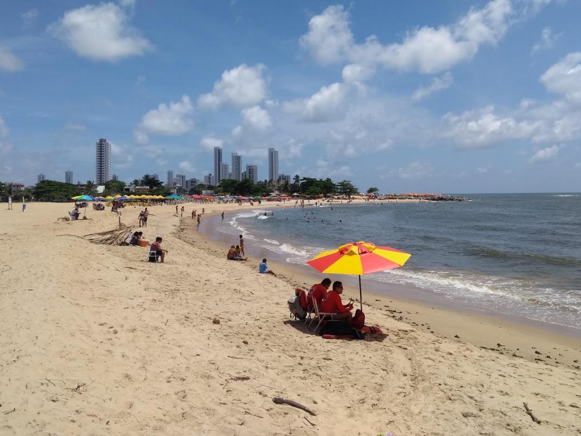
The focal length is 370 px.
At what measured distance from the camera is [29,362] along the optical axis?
4.08m

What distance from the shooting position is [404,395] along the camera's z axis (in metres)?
4.64

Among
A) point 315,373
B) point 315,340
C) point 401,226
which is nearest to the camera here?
point 315,373

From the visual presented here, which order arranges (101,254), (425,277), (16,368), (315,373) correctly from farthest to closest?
(425,277) > (101,254) > (315,373) > (16,368)

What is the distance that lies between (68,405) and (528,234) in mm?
31003

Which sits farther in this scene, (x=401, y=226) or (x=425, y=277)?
(x=401, y=226)

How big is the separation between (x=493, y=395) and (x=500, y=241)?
73.1 feet

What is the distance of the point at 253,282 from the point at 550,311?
27.2 ft

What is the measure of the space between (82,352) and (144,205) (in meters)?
62.1

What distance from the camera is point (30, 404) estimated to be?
3396 millimetres

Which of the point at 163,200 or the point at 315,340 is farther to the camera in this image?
the point at 163,200

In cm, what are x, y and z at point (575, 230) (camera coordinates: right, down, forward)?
(2340, 102, 2942)

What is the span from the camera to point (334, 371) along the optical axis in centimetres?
514

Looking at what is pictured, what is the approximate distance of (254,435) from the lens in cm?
352

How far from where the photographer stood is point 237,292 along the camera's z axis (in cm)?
940

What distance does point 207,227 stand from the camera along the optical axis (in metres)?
34.1

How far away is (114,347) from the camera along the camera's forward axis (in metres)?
4.88

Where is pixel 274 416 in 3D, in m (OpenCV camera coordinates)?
(-0.16, 2.08, 3.84)

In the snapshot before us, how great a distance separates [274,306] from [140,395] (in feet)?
15.0

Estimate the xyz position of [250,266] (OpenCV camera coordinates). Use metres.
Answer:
(-1.56, 1.92, 14.61)

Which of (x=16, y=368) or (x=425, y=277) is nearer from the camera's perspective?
(x=16, y=368)

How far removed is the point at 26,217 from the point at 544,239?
40.2 meters

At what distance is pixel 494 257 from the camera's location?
712 inches
